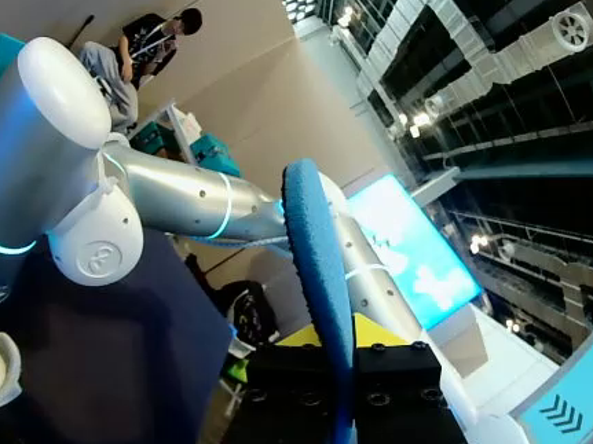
Input: distance from camera to point (230,85)? Reply in plain English.
Output: Maybe 7.8 ft.
Input: Distance of point (467,342) from the lens? Reply in plain English.
Output: I'd estimate 7.0 ft.
Input: camera to point (454,282) distance pls
Reply in plain English.
Output: I'd estimate 5.0 ft.
Input: What's the depth of point (487,366) in this frame? Reply in plain English.
Output: 7.5 ft, roughly.
Input: How much distance separates the camera from point (480,113)? Reply in plain English.
Output: Approximately 14.7 ft.
Input: Estimate the distance from the camera to point (231,351). Reply in plain English.
Output: Point (231,351) sits about 5.2 ft away.
